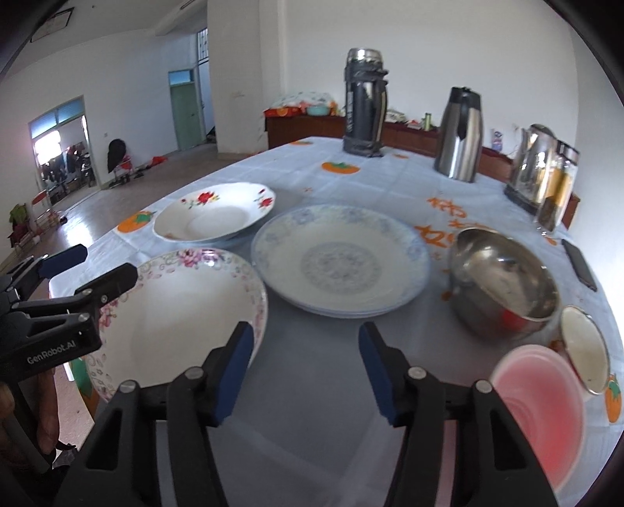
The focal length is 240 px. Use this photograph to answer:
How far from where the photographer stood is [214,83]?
290.1cm

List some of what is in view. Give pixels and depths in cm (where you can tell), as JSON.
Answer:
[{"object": "phone", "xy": [581, 265]}, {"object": "dark thermos", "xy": [365, 103], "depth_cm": 51.6}, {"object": "pink plastic bowl", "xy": [540, 421]}, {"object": "small white enamel bowl", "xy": [585, 347]}, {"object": "red-flowered plate", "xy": [215, 213], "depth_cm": 34.3}, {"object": "kettle", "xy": [536, 168]}]

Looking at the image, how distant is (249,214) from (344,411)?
27.8cm

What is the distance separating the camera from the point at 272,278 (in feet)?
0.686

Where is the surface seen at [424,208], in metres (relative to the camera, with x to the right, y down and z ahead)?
(0.199, -0.097, 0.356)

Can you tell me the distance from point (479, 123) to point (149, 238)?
74.5cm

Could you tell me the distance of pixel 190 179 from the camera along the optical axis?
2970 mm

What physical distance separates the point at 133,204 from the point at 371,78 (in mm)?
3219

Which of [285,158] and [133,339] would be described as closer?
[133,339]

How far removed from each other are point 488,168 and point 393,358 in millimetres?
2377

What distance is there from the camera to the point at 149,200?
2538mm

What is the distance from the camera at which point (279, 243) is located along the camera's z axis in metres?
0.257

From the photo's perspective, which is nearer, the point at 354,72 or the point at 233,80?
the point at 354,72

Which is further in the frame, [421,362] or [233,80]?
[233,80]

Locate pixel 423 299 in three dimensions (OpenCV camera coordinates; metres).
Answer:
(0.113, 0.031, 0.207)

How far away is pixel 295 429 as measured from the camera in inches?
4.97

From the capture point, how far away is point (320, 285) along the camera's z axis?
22.1 cm

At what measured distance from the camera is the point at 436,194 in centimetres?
41.1
